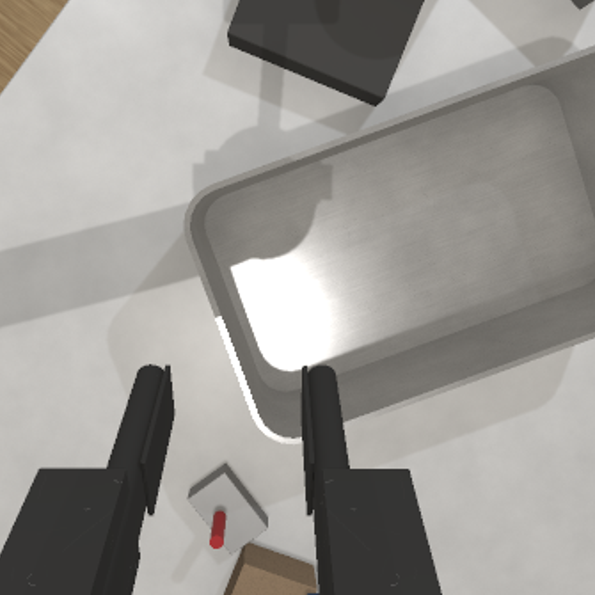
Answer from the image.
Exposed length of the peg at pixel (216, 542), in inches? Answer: 1.6 in
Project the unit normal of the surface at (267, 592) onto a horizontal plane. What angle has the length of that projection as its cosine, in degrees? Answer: 90°
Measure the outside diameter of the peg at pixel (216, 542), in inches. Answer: 0.4 in
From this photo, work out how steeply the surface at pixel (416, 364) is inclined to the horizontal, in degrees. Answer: 90°
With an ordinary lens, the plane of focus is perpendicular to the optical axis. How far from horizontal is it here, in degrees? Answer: 9°
